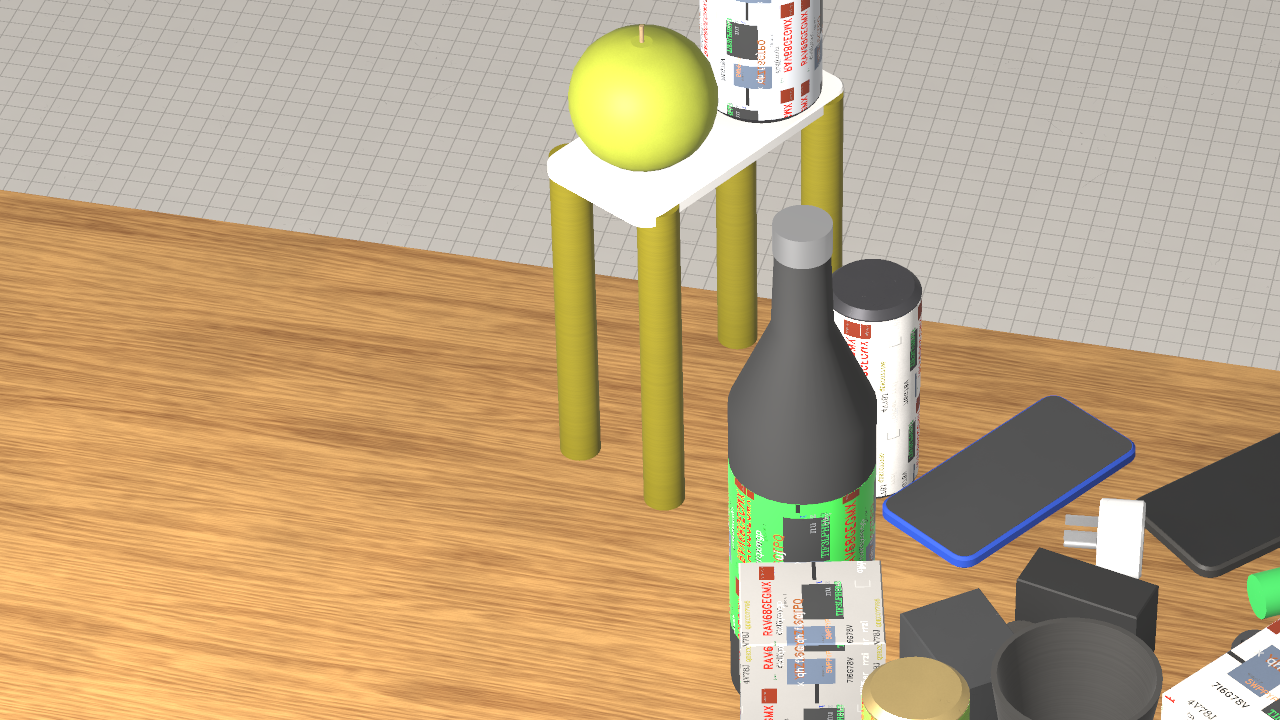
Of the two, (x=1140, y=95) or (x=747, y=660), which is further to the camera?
(x=1140, y=95)

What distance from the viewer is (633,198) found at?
8.478ft

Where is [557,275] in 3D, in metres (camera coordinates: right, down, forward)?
(-0.045, -0.046, 2.658)

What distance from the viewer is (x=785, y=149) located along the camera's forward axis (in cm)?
429.3

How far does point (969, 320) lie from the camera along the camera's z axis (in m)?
4.103

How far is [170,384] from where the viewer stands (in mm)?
2796

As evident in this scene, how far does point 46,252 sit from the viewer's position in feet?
9.493

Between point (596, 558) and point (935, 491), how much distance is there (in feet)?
0.630

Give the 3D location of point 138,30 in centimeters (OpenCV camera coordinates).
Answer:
(-45.7, -30.0, 445.3)

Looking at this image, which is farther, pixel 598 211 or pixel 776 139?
pixel 598 211

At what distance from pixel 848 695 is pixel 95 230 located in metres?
0.670

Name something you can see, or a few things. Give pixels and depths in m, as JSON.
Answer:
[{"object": "bottle", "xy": [800, 424], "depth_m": 2.449}]

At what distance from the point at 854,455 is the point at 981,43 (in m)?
1.982

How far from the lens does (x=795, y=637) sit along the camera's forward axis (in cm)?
243.9

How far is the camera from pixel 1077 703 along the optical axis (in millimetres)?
2524

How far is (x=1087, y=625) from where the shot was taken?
8.200 ft

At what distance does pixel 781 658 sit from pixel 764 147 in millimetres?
318
